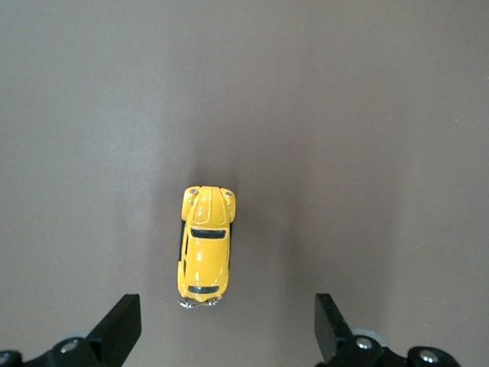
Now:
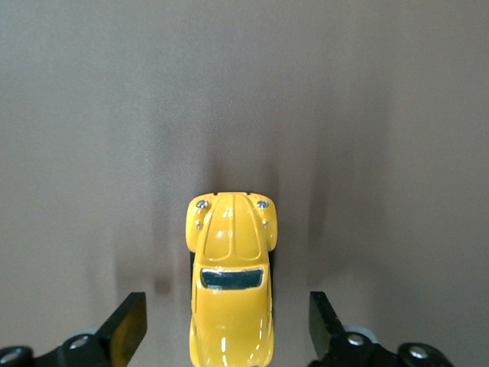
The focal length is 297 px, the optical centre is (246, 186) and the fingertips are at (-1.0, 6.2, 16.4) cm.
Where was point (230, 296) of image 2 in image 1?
[206, 242]
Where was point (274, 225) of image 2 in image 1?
[234, 207]
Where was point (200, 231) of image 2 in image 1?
[191, 206]
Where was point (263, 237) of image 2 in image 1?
[227, 213]
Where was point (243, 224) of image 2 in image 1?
[216, 204]
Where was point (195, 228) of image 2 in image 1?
[189, 205]
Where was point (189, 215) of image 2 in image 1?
[185, 197]
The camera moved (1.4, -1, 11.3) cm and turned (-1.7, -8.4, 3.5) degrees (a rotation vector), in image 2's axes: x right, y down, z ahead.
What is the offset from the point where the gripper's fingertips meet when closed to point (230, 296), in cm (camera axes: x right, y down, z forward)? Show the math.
In image 1: (206, 242)
Lens distortion: small
With the camera's turn undone = (206, 242) rotated by (1.7, 8.4, -3.5) degrees = (253, 233)
Parallax in y = 233 - 296 = -63 px
Pixels from centre = 233 - 186 = 47 px
Depth = (focal length · move down - pixels from centre · move ahead) / parallax = (297 · (-1) - 47 · 11.3) / (-63) = (-297 - 531.1) / (-63) = -828.1 / (-63) = 13.1 cm
Right of the camera = (x - centre x) · depth / focal length = (230 - 246) · 13.1 / 297 = -0.7 cm
Down from the camera = (y - centre y) · depth / focal length = (296 - 186) · 13.1 / 297 = 4.9 cm
Offset = (right, down, depth) - fingertips = (-0.7, 4.9, 13.1) - (-1.0, 6.2, 16.4) = (0.3, -1.3, -3.3) cm
Between the fingers? maybe
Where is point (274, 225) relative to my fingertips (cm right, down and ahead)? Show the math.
In image 1: (234, 207)
Lens distortion: small
With the camera's turn undone = (234, 207) rotated by (1.7, 8.4, -3.5) degrees = (279, 198)
Parallax in y = 198 - 225 = -27 px
Pixels from centre = 198 - 186 = 12 px
Depth = (focal length · move down - pixels from centre · move ahead) / parallax = (297 · (-1) - 12 · 11.3) / (-27) = (-297 - 135.6) / (-27) = -432.6 / (-27) = 16.0 cm
Right of the camera = (x - centre x) · depth / focal length = (274 - 246) · 16.0 / 297 = 1.5 cm
Down from the camera = (y - centre y) · depth / focal length = (225 - 186) · 16.0 / 297 = 2.1 cm
Offset = (right, down, depth) - fingertips = (1.5, 2.1, 16.0) - (-1.0, 6.2, 16.4) = (2.5, -4.1, -0.4) cm
Between the fingers? no
